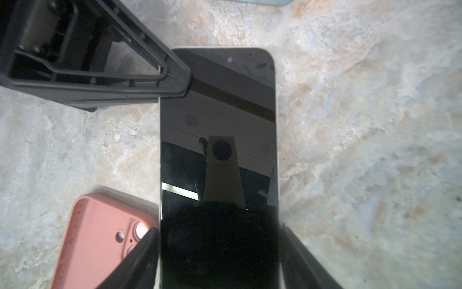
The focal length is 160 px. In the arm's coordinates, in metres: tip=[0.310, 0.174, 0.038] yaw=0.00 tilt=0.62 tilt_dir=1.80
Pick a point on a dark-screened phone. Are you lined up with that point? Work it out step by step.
Dark-screened phone: at (218, 125)
Spot straight below the gripper: (216, 237)
Gap right in the image ≈ 0.001 m
Gap up in the image ≈ 0.061 m
Image right, in the arm's axes = (cos(yaw), sin(yaw)) = (cos(0.00), sin(0.00)) = (1.000, 0.000)
Image up, in the arm's axes = (-sin(yaw), cos(yaw)) = (0.000, 1.000)
Move = gap right × image right + gap up × image up = 0.001 × (1.000, 0.000) + 0.061 × (0.000, 1.000) = (0.001, 0.061) m
Target = tip + move = (0.310, 0.174) + (0.001, 0.061) = (0.311, 0.235) m
Length of the move = √(0.001² + 0.061²) = 0.061 m
Lined up (within 0.02 m)? 0.061 ≥ 0.02, so no
